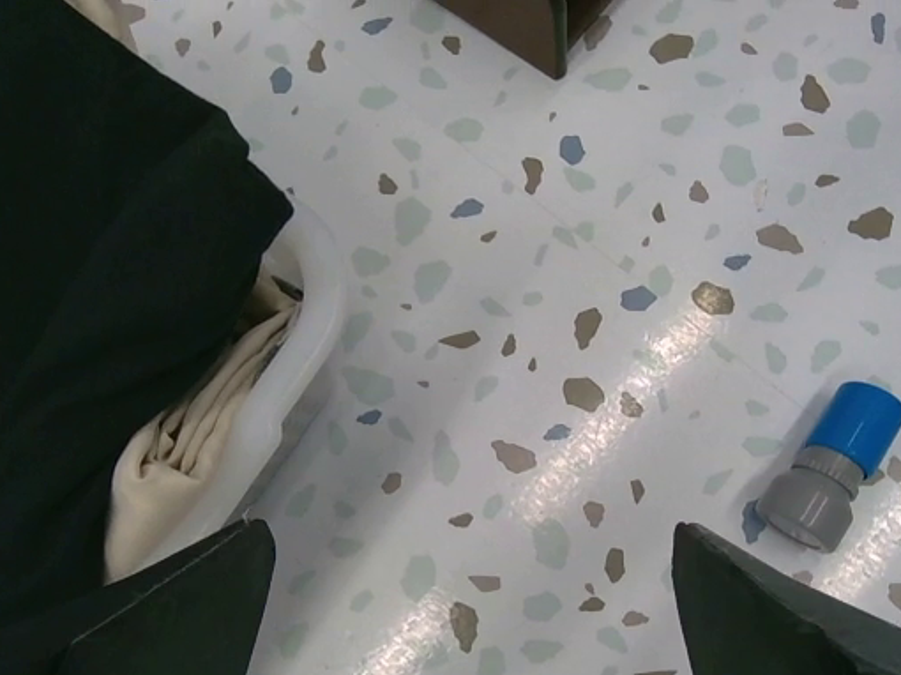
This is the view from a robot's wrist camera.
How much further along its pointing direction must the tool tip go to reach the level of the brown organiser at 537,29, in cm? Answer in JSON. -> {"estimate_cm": 26.5}
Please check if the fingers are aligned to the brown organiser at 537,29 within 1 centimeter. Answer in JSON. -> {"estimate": false}
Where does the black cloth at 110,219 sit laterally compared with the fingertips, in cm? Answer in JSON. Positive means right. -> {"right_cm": -10.4}
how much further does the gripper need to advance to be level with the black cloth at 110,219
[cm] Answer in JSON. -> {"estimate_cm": 9.3}
